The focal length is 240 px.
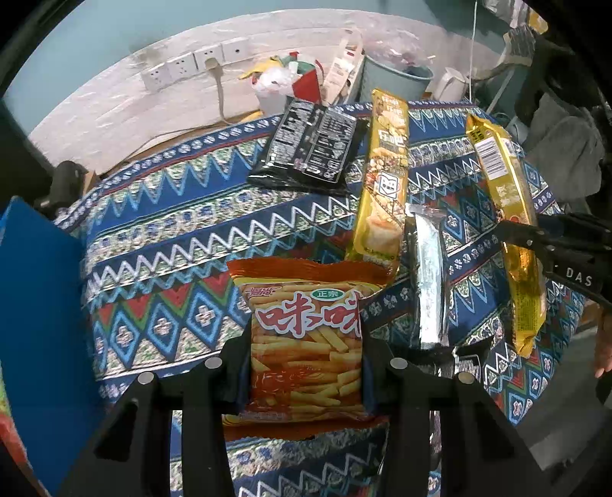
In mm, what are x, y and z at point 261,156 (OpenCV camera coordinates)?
(-37, -88, 189)

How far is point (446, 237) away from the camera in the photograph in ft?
0.66

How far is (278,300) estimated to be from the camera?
0.09m

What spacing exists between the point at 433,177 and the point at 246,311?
0.769ft

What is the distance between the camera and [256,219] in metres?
0.19

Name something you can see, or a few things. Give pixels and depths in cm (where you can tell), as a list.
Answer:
- grey-blue bin (394, 80): 50.2 cm
- gold packet (501, 191): 13.6 cm
- blue board (38, 306)
- silver foil packet (430, 283): 16.1 cm
- black snack bag (306, 149): 18.7 cm
- orange shrimp-stick snack bag (302, 294): 9.4 cm

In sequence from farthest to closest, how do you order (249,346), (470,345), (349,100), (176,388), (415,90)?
(349,100)
(415,90)
(470,345)
(249,346)
(176,388)

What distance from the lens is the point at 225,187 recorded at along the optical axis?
197 millimetres

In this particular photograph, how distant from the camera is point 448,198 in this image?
21.7cm

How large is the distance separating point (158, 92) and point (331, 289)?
79.7cm

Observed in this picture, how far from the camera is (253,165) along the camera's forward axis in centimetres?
20.5

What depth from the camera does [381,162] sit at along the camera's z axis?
181 millimetres

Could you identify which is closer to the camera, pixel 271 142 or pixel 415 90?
pixel 271 142

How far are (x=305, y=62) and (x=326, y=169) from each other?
1.928 ft

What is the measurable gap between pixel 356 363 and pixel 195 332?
125mm

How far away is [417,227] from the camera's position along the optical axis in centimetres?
17.9

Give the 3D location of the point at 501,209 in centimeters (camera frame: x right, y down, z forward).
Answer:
(16.5, -4.1, 14.2)
